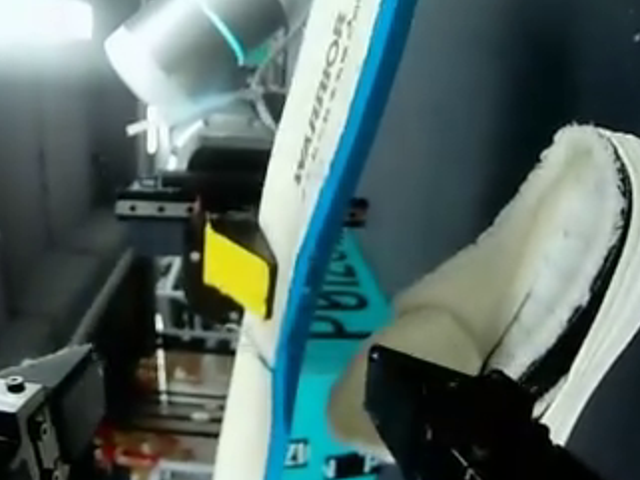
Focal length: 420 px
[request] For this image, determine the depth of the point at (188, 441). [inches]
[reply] It's 102.8 inches away.
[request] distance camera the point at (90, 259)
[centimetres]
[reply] Somewhere near 451.0 centimetres.
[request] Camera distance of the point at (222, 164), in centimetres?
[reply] Around 23.0 centimetres.
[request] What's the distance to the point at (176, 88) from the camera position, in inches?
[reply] Somewhere near 12.9 inches.
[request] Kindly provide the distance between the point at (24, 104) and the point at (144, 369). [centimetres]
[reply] My estimate is 316.2 centimetres.
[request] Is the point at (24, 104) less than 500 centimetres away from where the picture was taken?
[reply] Yes.
